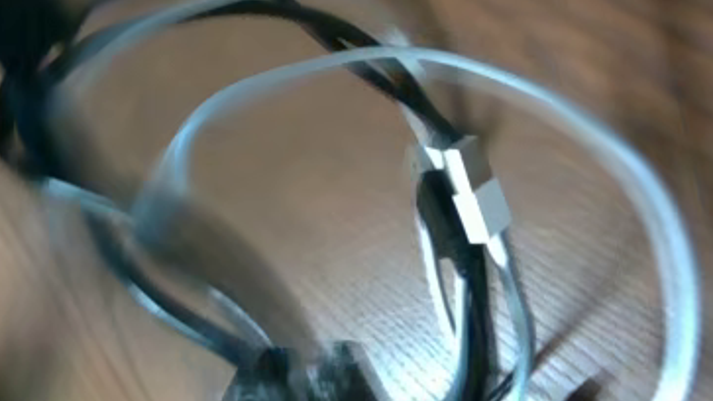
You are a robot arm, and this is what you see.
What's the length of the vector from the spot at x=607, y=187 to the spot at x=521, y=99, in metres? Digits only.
0.049
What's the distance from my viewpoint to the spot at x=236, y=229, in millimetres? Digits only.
337
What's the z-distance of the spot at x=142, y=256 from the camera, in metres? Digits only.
0.374
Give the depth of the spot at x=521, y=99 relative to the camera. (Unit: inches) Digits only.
10.4
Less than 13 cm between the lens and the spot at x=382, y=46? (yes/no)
No.
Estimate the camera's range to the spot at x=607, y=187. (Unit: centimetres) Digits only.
24.4
